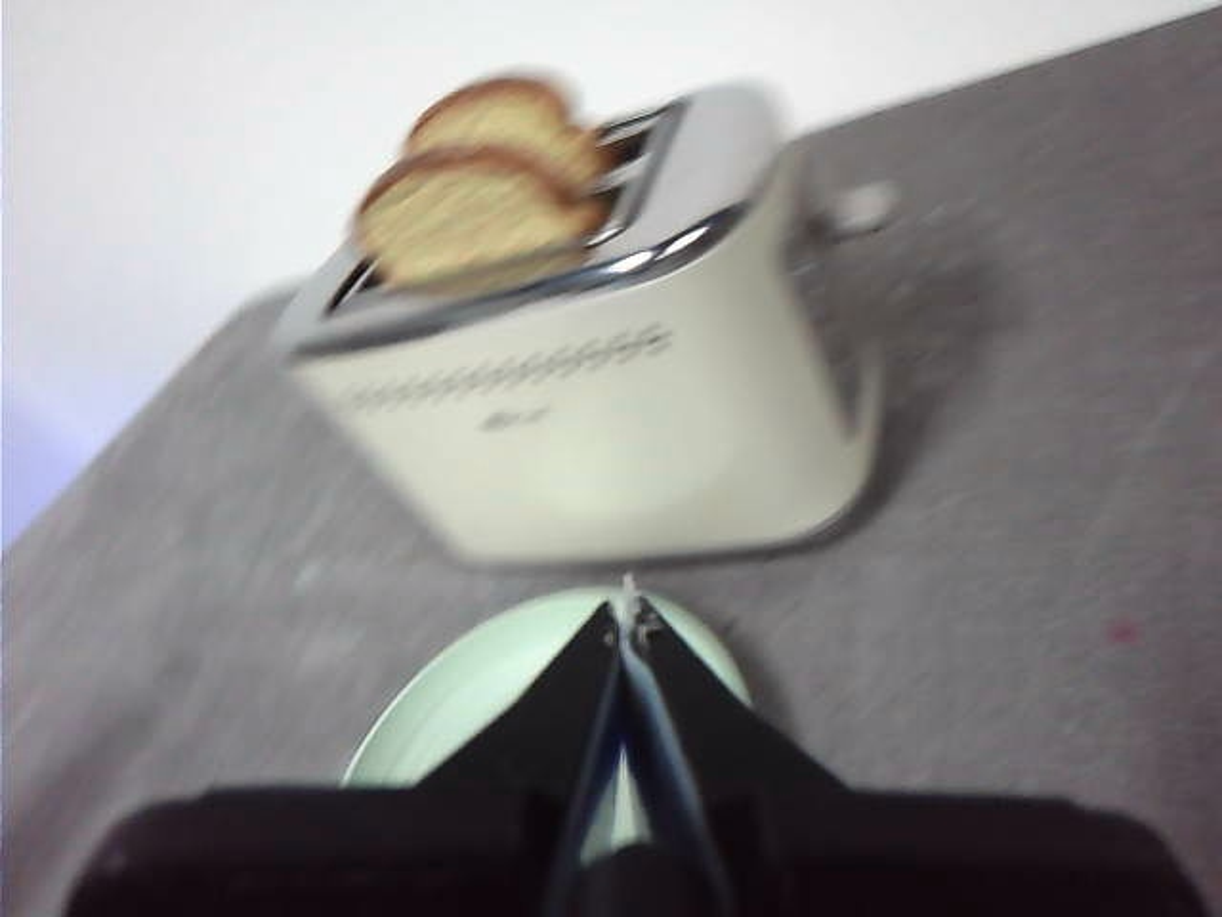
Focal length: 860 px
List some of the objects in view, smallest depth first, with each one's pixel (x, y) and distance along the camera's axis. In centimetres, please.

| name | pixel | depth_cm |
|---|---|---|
| bread slice | [436, 214] | 34.3 |
| cream toaster | [669, 388] | 34.5 |
| bread slice | [531, 117] | 38.1 |
| light green plate | [476, 679] | 42.5 |

